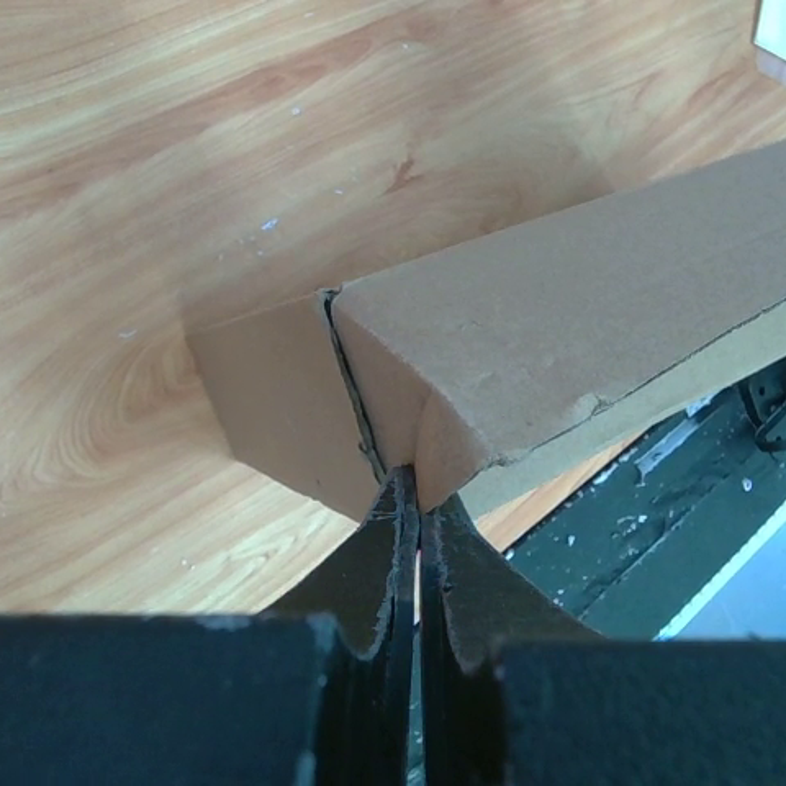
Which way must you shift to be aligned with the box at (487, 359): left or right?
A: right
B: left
A
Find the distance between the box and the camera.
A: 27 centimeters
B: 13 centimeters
B
